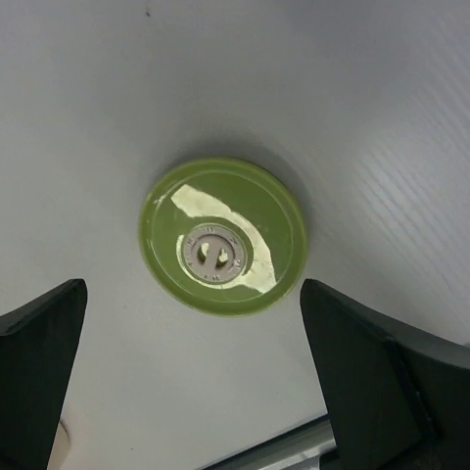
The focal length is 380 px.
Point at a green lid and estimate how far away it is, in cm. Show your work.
Pixel: (222, 230)
Opposite edges: (140, 236), (305, 236)
Apparent size = 305 - 140 = 165 px
Actual size ≈ 11.3 cm
Distance = focal length × actual size / apparent size = 380 × 11.3 / 165 = 26.0 cm
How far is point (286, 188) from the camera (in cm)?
23.9
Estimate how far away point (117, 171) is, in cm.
27.0
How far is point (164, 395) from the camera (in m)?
0.35
